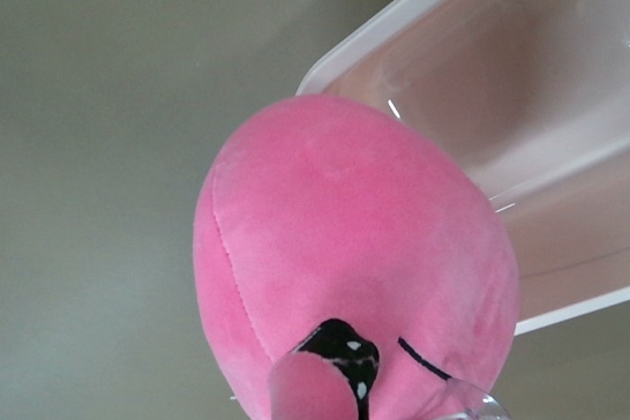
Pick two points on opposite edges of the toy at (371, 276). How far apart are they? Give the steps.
Actual span ≈ 15.6 cm
Opposite edges: (214, 352), (497, 216)
Span in the image = √((497 - 214)² + (352 - 216)²) = 314 px
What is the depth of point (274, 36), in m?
0.379
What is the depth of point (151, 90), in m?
0.429
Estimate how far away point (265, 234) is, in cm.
18.3
